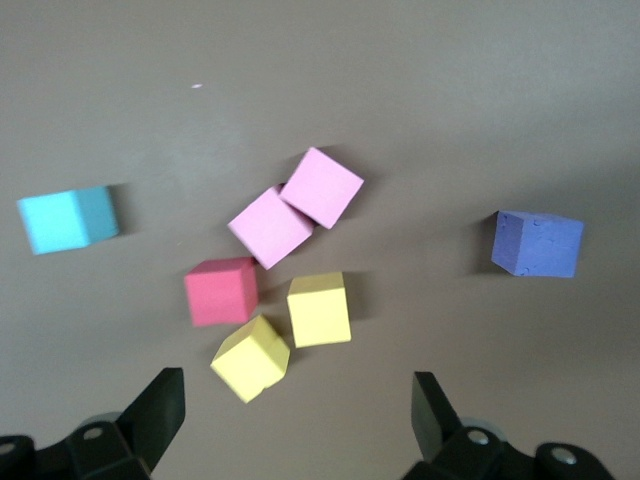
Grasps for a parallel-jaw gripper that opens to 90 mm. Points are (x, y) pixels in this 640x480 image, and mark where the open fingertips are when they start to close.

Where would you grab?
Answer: [[285, 311], [356, 302]]

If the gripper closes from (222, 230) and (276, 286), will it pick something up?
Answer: No

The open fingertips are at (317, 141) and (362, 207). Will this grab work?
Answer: No

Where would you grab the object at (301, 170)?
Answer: [[272, 174], [328, 236]]

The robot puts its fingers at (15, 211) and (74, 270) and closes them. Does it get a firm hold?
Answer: No

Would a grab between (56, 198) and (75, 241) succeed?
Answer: No

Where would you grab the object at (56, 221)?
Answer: [[71, 179], [74, 255]]

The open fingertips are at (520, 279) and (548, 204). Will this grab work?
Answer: Yes

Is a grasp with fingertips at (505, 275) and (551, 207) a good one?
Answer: Yes

